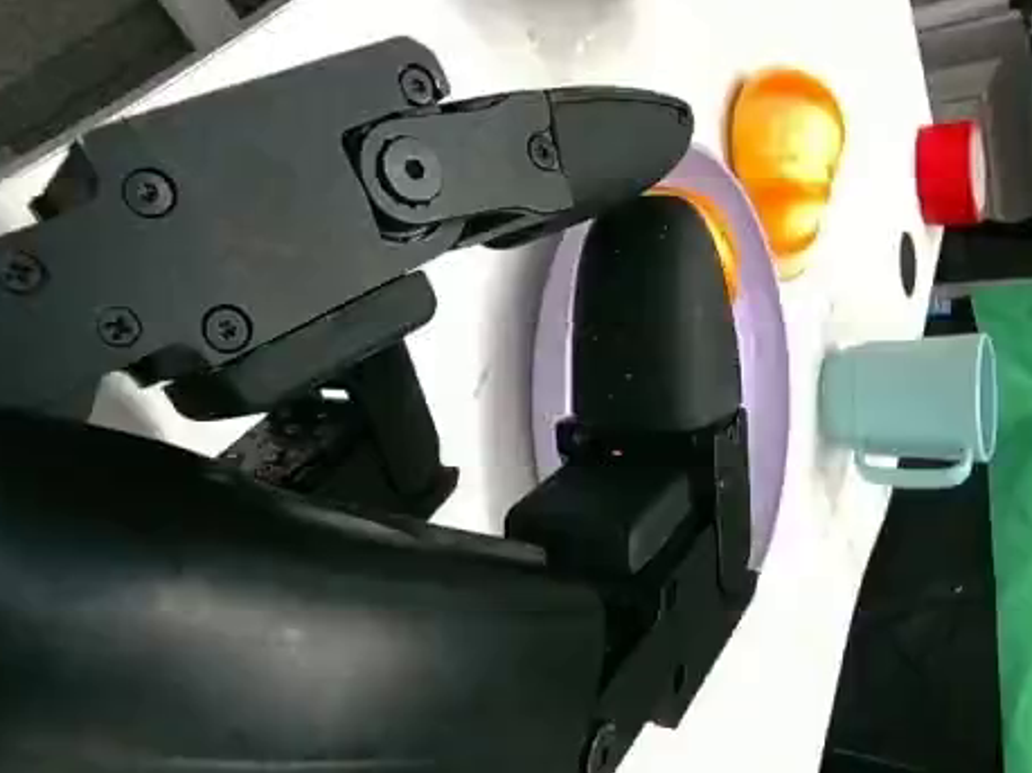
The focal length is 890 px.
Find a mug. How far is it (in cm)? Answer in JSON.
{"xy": [909, 406], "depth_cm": 52.1}
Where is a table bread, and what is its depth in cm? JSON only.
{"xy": [785, 134], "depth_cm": 42.2}
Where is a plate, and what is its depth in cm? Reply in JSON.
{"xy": [771, 465], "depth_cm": 40.7}
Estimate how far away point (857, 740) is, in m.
0.875
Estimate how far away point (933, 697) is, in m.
0.873
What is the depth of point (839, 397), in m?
0.544
